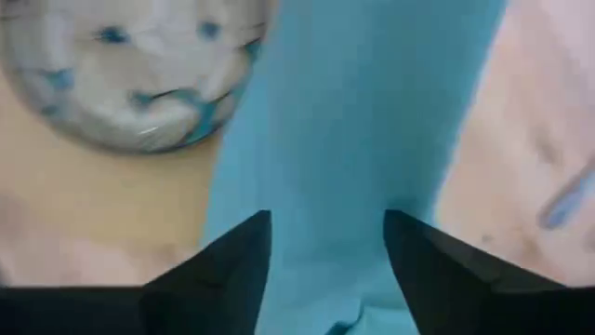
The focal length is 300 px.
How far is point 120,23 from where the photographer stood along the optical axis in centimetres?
25.9

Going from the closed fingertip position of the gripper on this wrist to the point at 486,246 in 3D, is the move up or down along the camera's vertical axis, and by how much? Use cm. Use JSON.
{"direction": "down", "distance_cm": 6.0}

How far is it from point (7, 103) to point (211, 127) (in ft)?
0.57

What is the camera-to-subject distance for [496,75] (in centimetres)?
31.0

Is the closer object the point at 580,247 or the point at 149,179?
the point at 149,179

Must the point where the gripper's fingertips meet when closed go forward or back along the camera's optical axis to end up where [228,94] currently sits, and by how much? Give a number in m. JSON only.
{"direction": "forward", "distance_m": 0.151}

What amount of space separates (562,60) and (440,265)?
0.38 m

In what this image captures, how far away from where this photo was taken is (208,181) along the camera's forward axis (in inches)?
10.85

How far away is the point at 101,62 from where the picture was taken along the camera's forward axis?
256 millimetres

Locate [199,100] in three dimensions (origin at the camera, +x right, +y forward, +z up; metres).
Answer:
(-0.086, 0.258, 0.060)

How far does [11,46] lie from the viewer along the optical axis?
240mm

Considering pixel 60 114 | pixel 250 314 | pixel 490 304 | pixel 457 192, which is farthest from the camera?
pixel 457 192

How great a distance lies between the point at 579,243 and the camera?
320 millimetres

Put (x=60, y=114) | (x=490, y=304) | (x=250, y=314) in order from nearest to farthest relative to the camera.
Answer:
(x=490, y=304) < (x=250, y=314) < (x=60, y=114)

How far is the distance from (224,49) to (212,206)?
0.454 feet

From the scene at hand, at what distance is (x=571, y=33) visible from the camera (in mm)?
319

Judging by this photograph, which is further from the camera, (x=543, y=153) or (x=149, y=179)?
(x=543, y=153)

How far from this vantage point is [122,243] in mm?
267

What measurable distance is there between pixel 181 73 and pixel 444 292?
0.860ft

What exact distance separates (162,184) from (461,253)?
25.7 cm

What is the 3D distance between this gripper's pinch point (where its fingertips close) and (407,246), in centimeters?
3.0

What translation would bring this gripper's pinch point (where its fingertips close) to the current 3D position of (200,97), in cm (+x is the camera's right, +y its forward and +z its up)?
(-9.6, 15.0, 8.1)

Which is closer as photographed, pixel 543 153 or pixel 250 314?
pixel 250 314

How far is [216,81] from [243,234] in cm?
20.9

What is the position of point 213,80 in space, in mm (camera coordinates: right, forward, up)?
(-75, 261, 77)

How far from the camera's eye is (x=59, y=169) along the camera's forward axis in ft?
0.86

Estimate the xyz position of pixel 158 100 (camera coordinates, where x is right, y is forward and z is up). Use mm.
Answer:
(-122, 259, 60)
